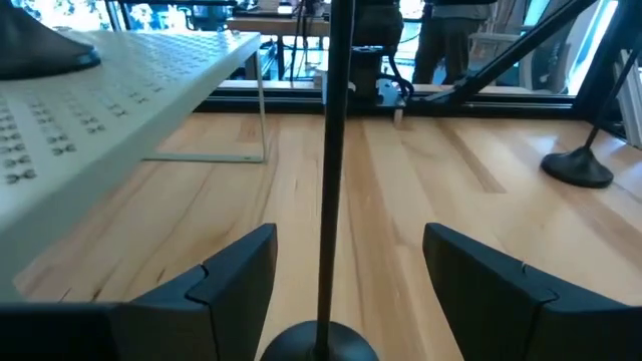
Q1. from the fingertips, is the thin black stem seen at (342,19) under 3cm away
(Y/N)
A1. N

